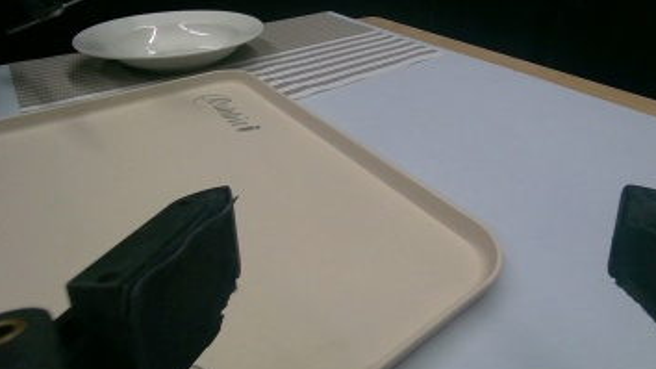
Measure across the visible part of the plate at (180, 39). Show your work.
Real size ≈ 19.5 cm
Edge pixels: (73, 40), (247, 40)
Apparent size = 247 - 73 = 174 px
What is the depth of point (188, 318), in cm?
6.7
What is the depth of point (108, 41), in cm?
49.6
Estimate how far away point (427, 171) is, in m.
0.310
